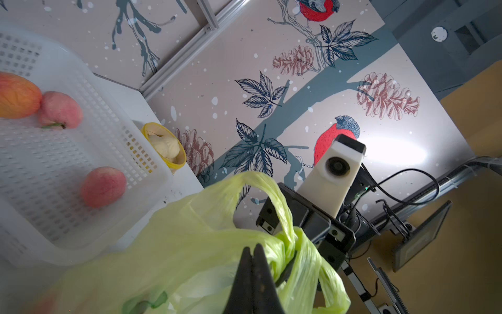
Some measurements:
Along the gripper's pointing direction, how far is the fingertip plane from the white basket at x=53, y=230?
12.3cm

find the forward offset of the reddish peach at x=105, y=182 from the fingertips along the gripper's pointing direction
19.4cm

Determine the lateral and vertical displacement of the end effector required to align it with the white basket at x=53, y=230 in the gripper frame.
Left by 29.2cm and down by 12.6cm

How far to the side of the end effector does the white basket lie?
Left by 29.2cm

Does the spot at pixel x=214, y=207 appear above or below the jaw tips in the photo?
Above

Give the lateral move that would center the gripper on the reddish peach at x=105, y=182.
Left by 25.5cm

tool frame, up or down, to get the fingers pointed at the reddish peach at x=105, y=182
Down

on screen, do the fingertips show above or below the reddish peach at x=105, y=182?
Below

